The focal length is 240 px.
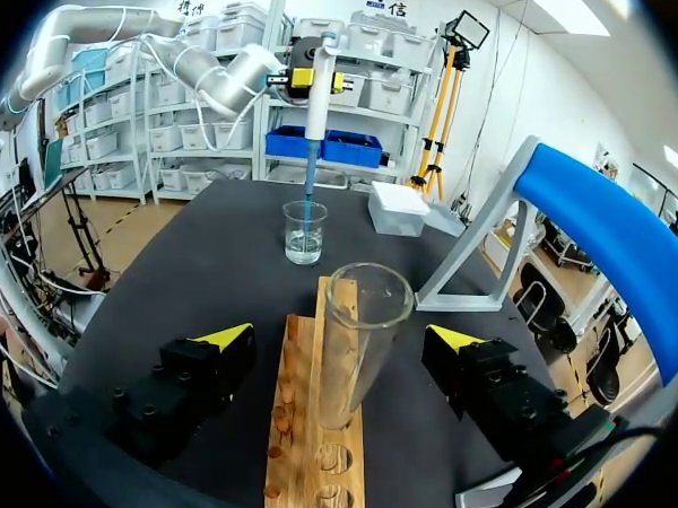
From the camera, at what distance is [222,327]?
0.841ft

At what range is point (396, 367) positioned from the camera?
0.819ft

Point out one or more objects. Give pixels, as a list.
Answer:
- rack (314,455)
- test tube (361,320)

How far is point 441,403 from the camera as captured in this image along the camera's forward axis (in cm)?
21.1

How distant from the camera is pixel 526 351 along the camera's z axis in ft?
0.865

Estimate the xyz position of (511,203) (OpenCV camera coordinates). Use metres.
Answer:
(0.200, -0.056, 0.220)

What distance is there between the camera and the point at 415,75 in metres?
1.488

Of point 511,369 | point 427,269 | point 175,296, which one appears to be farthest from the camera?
point 427,269

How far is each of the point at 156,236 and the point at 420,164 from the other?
5.695ft

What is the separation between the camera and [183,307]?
264 millimetres

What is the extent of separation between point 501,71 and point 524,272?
2203 mm

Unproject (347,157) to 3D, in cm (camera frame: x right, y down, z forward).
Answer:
(5.9, -68.0, 158.4)

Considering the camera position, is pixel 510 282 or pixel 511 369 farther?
pixel 510 282

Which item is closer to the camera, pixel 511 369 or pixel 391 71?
pixel 511 369

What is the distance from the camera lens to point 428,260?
1.408 ft

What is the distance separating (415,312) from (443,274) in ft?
0.232

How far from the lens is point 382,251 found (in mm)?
431

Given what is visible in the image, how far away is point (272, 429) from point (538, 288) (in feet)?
3.608
